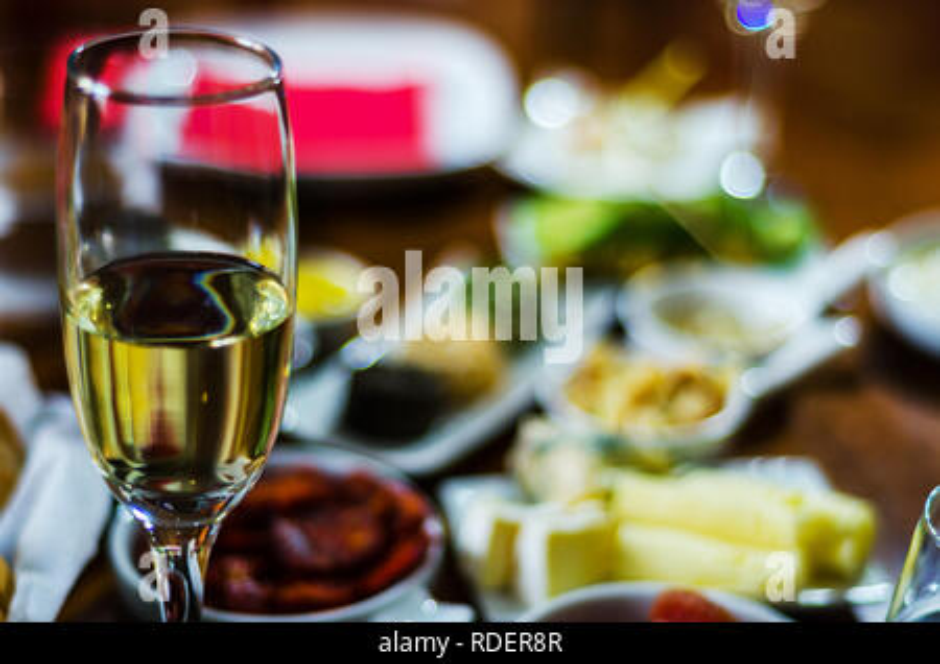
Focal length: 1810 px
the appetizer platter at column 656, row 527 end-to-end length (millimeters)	151
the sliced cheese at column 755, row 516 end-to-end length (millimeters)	94
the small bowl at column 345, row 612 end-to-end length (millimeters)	113
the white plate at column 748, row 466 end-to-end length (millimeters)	173
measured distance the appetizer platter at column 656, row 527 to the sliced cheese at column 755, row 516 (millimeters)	35
